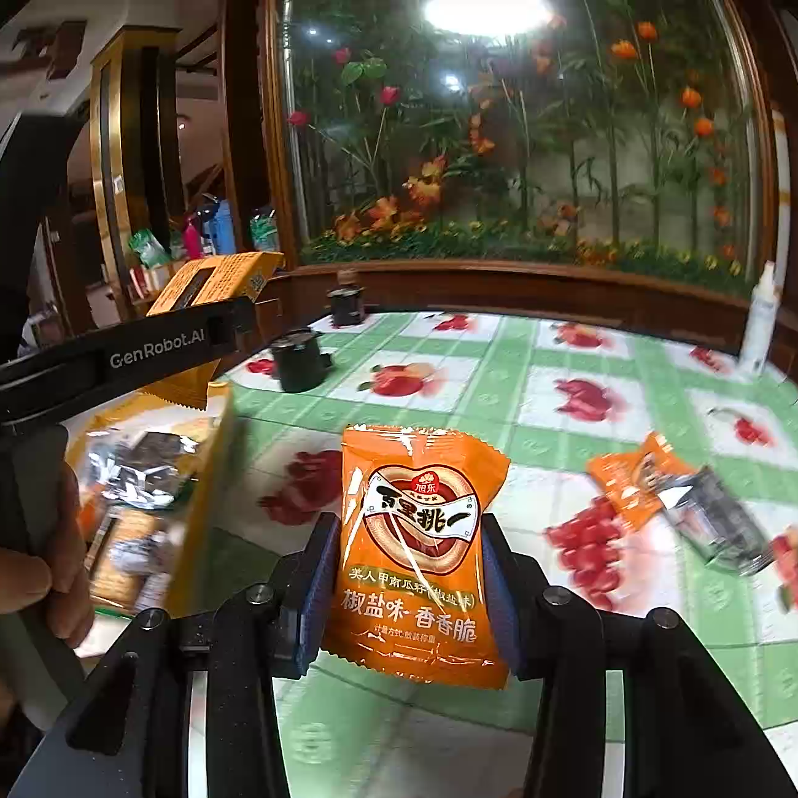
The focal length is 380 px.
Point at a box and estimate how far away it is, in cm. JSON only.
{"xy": [207, 491], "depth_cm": 23.3}
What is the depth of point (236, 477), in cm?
30.2
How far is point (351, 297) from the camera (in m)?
0.60
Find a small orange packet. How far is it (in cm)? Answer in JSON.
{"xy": [625, 485], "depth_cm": 23.5}
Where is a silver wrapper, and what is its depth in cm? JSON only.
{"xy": [711, 516], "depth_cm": 18.2}
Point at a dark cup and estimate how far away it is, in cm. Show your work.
Position in the image: (299, 363)
Edges: (274, 375), (320, 349)
Size in the image = sqrt((320 - 274)**2 + (375 - 349)**2) = 53 px
Real size ~ 6.2 cm
Depth = focal length * real size / size in the image = 380 * 6.2 / 53 = 44.5 cm
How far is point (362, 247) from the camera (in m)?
1.29
